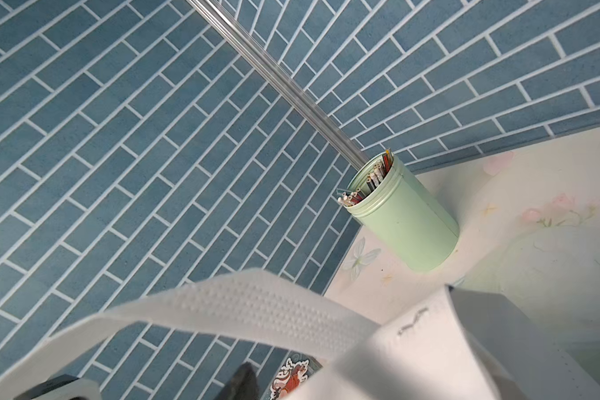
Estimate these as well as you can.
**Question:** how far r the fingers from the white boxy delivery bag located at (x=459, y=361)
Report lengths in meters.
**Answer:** 0.038 meters, roughly.

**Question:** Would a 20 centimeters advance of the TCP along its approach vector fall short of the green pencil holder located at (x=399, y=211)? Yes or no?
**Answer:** Yes

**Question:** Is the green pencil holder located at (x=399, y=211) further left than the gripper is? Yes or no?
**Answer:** No

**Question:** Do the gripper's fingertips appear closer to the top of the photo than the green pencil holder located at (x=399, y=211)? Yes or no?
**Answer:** No.

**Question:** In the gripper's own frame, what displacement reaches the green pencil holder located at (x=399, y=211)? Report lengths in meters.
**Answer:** Move 0.091 meters right, 0.116 meters down and 0.318 meters forward.

